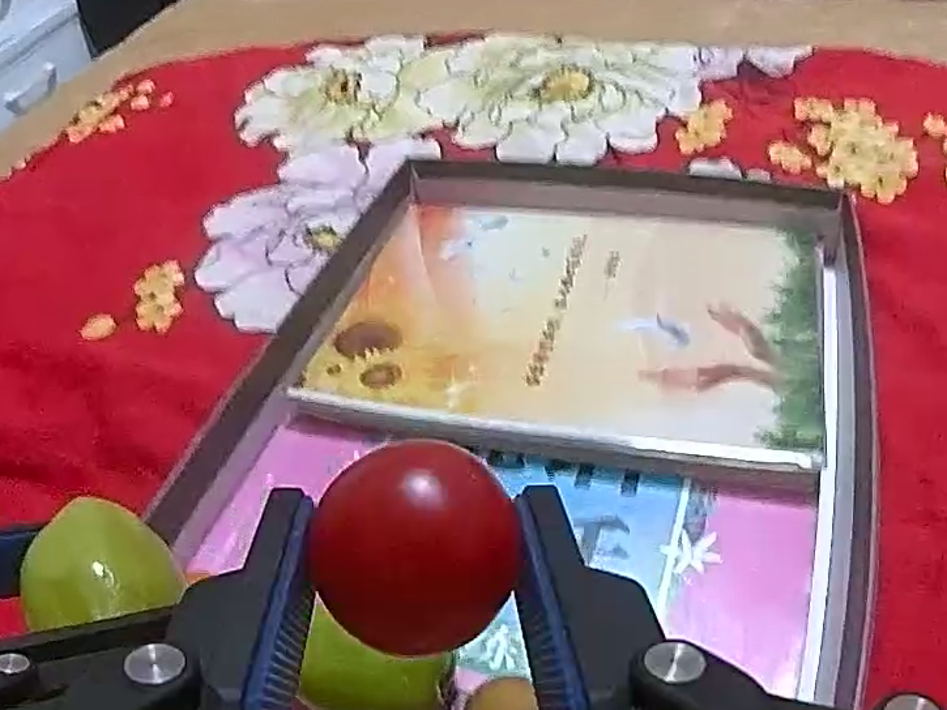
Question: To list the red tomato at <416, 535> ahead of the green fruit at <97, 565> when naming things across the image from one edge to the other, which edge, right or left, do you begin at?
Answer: right

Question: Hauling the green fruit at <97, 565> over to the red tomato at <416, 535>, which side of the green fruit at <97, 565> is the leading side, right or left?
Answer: right

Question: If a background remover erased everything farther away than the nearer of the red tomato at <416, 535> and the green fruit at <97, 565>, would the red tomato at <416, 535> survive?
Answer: yes

